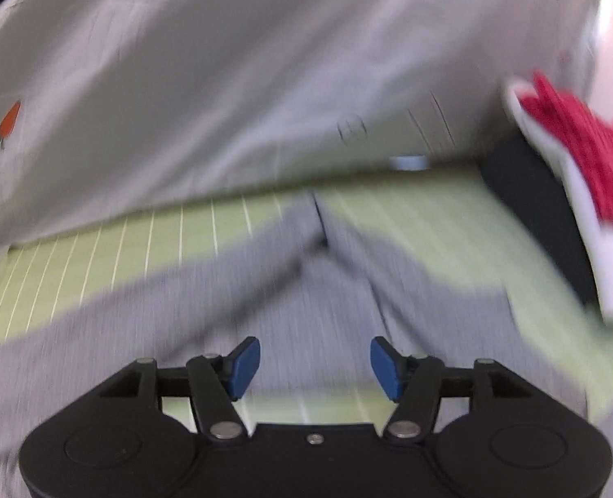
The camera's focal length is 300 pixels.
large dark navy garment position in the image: not visible
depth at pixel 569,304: 247 mm
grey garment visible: yep
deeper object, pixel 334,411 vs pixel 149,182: pixel 149,182
